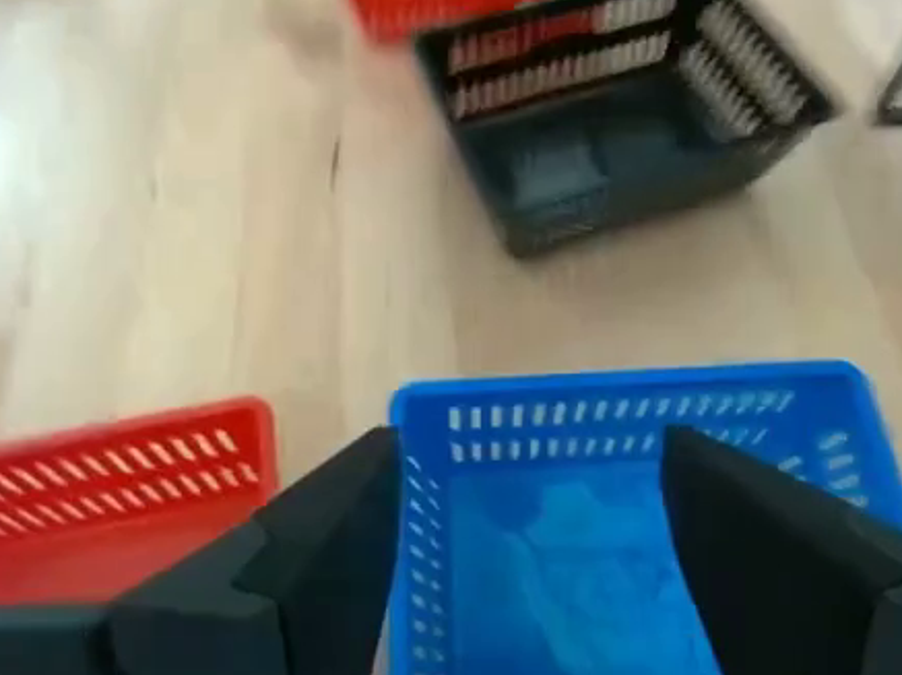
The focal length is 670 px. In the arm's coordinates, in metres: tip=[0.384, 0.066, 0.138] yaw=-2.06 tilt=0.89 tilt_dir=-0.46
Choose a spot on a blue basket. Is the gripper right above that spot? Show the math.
Blue basket: pixel (543, 614)
Going straight down, the gripper lands at: (526, 611)
Gap right in the image ≈ 0.006 m
Gap up in the image ≈ 0.000 m
Image right, in the arm's axes = (cos(yaw), sin(yaw)) = (cos(-2.06), sin(-2.06)) = (-0.470, -0.883)
Image up, in the arm's axes = (-sin(yaw), cos(yaw)) = (0.883, -0.470)
Move = gap right · image right + gap up · image up = 0.006 · (-0.470, -0.883) + 0.000 · (0.883, -0.470) = (-0.003, -0.005) m
Target = tip + move = (0.384, 0.066) + (-0.003, -0.005) = (0.381, 0.061) m
Distance to move = √((-0.003)² + (-0.005)²) = 0.006 m
Lined up (within 0.02 m)? 0.006 < 0.02, so yes
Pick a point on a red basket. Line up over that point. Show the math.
Red basket: pixel (42, 521)
Going straight down, the gripper lands at: (526, 611)
Gap right in the image ≈ -0.173 m
Gap up in the image ≈ 0.027 m
Image right, in the arm's axes = (cos(yaw), sin(yaw)) = (cos(-2.06), sin(-2.06)) = (-0.470, -0.883)
Image up, in the arm's axes = (-sin(yaw), cos(yaw)) = (0.883, -0.470)
Move = gap right · image right + gap up · image up = -0.173 · (-0.470, -0.883) + 0.027 · (0.883, -0.470) = (0.105, 0.140) m
Target = tip + move = (0.384, 0.066) + (0.105, 0.140) = (0.489, 0.206) m
Distance to move = √(0.105² + 0.140²) = 0.175 m
Lined up already (within 0.02 m)? 0.175 ≥ 0.02, so no
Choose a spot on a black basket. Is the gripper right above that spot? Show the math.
Black basket: pixel (626, 98)
Going straight down, the gripper lands at: (526, 611)
Gap right in the image ≈ 0.056 m
Gap up in the image ≈ 0.241 m
Image right, in the arm's axes = (cos(yaw), sin(yaw)) = (cos(-2.06), sin(-2.06)) = (-0.470, -0.883)
Image up, in the arm's axes = (-sin(yaw), cos(yaw)) = (0.883, -0.470)
Move = gap right · image right + gap up · image up = 0.056 · (-0.470, -0.883) + 0.241 · (0.883, -0.470) = (0.186, -0.163) m
Target = tip + move = (0.384, 0.066) + (0.186, -0.163) = (0.570, -0.097) m
Distance to move = √(0.186² + (-0.163)²) = 0.247 m
Lined up (within 0.02 m)? 0.247 ≥ 0.02, so no
